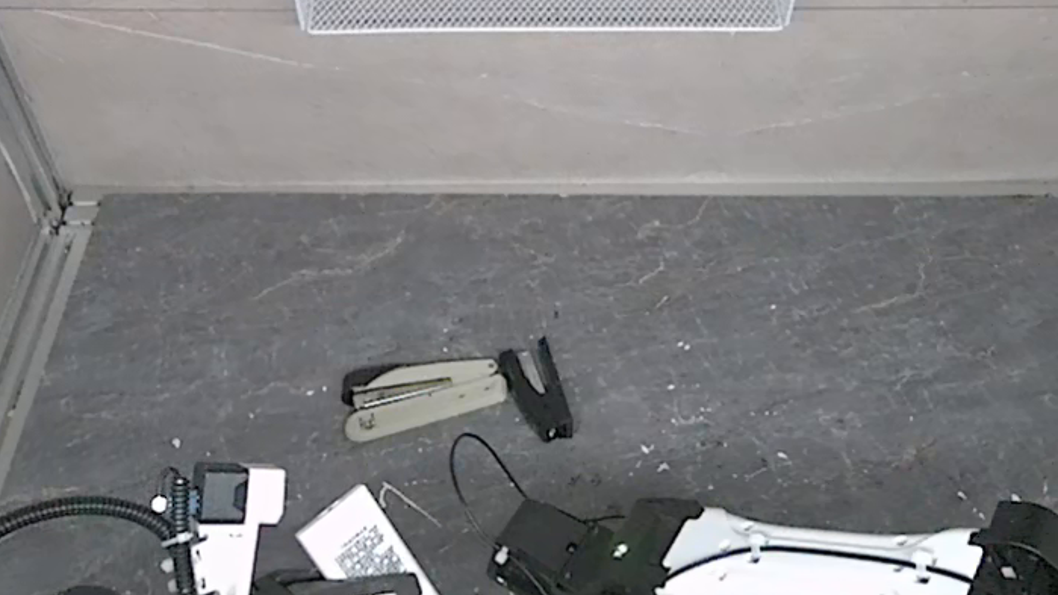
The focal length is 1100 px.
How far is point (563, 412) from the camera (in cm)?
101.6
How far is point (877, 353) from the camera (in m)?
1.097
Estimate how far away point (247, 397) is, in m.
1.059
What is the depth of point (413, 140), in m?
1.200
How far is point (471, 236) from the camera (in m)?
1.193
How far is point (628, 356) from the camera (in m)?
1.094
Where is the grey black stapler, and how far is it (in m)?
(386, 397), 1.036 m
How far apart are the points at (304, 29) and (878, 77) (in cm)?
59.1
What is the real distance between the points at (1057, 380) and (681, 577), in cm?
63.8
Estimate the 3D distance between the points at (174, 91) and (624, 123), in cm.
47.8
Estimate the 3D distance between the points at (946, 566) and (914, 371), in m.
0.592
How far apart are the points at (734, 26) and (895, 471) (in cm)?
42.9
